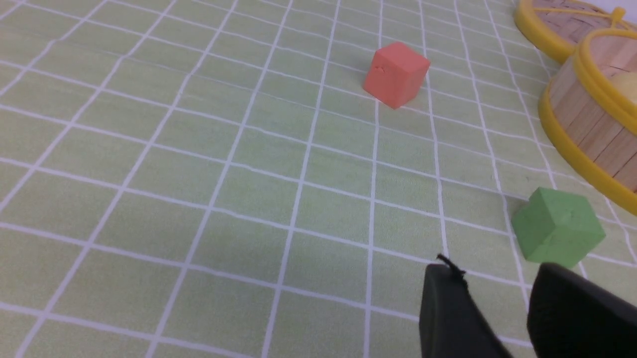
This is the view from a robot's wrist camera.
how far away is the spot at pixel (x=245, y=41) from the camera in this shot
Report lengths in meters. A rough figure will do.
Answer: That's 0.39 m.
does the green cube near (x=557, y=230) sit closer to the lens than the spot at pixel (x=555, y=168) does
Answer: yes
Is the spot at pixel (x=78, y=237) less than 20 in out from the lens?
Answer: yes
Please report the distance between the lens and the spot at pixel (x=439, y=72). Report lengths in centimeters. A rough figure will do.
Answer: I'd estimate 43 cm.
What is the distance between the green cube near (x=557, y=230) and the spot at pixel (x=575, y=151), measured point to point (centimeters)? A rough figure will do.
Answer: Around 14 cm.
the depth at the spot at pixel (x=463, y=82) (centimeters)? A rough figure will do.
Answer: It's 43 cm away.
